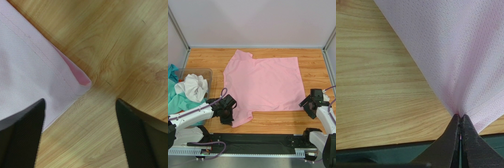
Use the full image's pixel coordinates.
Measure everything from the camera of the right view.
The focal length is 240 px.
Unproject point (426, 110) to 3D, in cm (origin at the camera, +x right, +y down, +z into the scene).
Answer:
(0.5, 1.8, 16.5)

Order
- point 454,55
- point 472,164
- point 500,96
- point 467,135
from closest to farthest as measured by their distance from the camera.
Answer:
1. point 472,164
2. point 467,135
3. point 454,55
4. point 500,96

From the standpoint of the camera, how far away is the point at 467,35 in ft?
0.41

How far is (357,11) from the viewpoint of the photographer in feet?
0.38

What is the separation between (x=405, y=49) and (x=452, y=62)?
0.03 metres

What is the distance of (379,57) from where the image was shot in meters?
0.13

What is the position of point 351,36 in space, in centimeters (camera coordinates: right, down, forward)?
(-3.3, -2.3, 12.4)

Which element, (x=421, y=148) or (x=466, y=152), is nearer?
(x=466, y=152)

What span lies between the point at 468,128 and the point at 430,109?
5.5cm

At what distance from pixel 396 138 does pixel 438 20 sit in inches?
3.96

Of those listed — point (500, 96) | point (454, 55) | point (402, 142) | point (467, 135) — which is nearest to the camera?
point (467, 135)

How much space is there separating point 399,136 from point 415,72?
0.206 feet

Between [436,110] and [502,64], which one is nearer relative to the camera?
[502,64]

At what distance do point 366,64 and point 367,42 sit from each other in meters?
0.01

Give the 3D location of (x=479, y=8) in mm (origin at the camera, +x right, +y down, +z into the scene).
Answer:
(30, -37, 115)

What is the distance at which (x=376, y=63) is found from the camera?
0.446ft

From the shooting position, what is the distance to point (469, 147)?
0.09 metres

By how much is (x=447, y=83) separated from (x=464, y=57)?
0.065ft

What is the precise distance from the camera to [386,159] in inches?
7.79

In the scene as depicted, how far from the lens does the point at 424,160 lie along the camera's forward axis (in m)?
0.08

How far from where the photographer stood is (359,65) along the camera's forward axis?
136 mm

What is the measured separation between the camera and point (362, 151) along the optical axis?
0.621 ft
